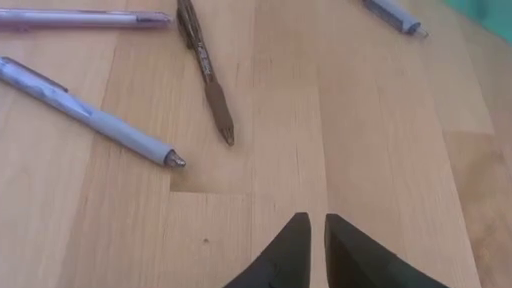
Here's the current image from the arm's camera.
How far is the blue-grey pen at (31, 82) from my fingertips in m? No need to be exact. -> My estimate: 0.20 meters.
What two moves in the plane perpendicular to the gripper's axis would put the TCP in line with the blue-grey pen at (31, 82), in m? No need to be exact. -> It's 0.16 meters left and 0.04 meters up.
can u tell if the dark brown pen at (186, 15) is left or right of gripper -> Should be left.
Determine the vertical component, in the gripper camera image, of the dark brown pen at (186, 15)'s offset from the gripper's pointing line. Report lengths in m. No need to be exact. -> Just 0.08 meters up.
